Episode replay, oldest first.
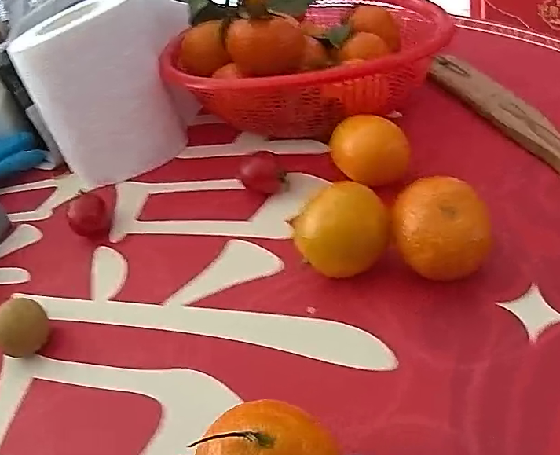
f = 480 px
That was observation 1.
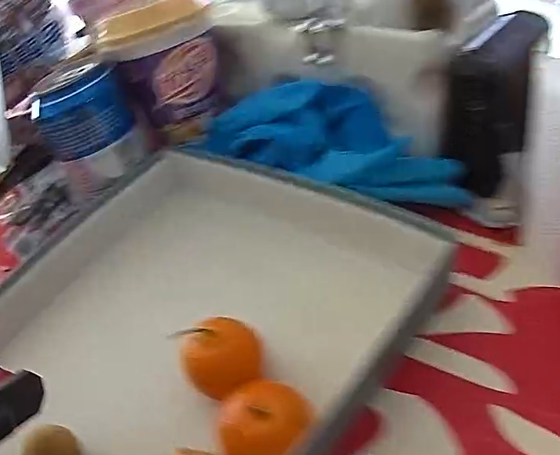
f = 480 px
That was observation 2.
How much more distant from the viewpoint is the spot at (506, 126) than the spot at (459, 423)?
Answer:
~7cm
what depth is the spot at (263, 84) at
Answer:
~33cm
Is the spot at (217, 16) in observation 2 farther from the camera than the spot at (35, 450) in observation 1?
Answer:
yes
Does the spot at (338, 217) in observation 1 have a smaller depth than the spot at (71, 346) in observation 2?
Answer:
yes
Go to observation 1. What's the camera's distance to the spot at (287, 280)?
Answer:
~19cm
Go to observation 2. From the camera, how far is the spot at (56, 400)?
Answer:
~22cm
